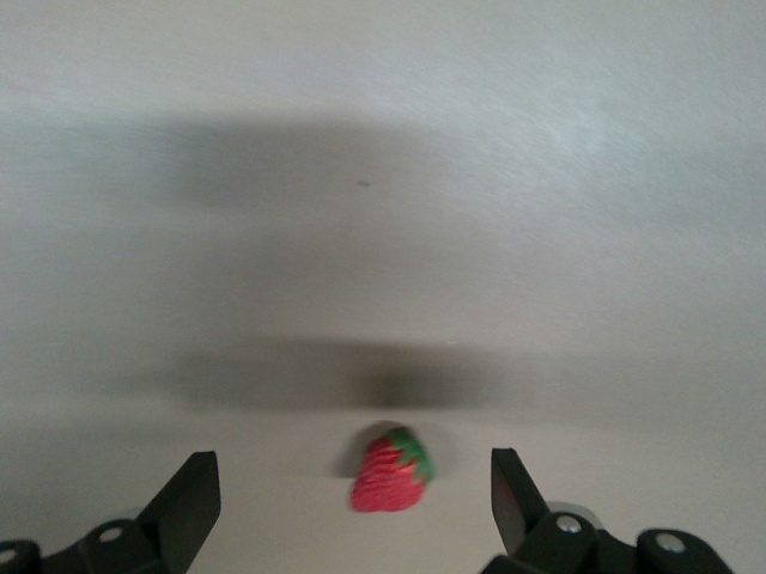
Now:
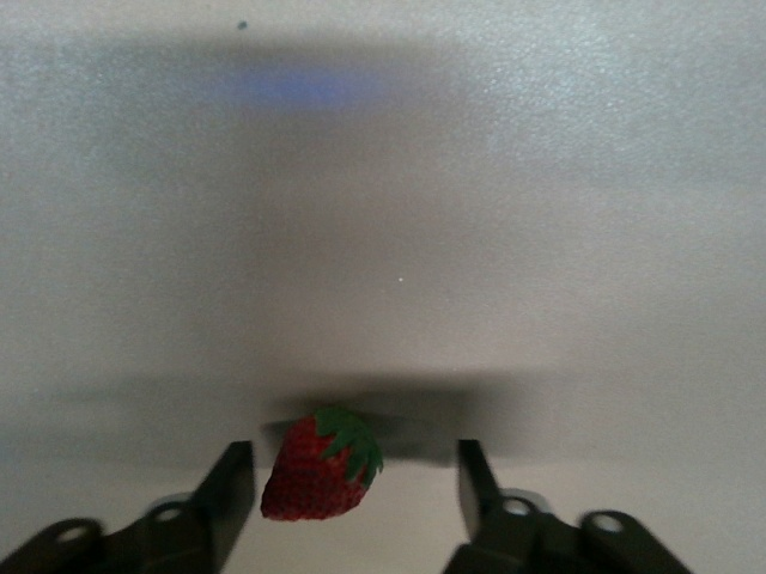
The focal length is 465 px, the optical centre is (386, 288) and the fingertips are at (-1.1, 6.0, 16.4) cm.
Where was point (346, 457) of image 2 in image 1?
[412, 465]
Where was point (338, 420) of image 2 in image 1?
[406, 439]
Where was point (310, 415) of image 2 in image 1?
[385, 436]
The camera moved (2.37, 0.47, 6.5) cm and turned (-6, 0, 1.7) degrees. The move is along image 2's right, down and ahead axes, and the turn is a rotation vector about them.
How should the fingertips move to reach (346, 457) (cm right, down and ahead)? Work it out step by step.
Match in image 1: (412, 465)
Lens distortion: small
Corrected for the turn = (412, 465) rotated by (6, 0, -1.7) degrees = (415, 410)
Disparity in x = 415 − 346 = 69 px
Pixels from centre = 415 − 386 = 29 px
Depth = (focal length × move right − pixels from centre × move ahead) ÷ disparity = (465 × 2.37 − 29 × 6.5) ÷ 69 = (1102.05 − 188.5) ÷ 69 = 913.55 ÷ 69 = 13.2 cm
Right of the camera = (x − centre x) × depth ÷ focal length = (346 − 386) × 13.2 ÷ 465 = -1.1 cm
Down from the camera = (y − centre y) × depth ÷ focal length = (457 − 288) × 13.2 ÷ 465 = 4.8 cm
Offset = (right, down, depth) − fingertips = (-1.1, 4.8, 13.2) − (-1.1, 6.0, 16.4) = (0.0, -1.2, -3.2) cm
If I closed now, would that point be between the fingertips? maybe
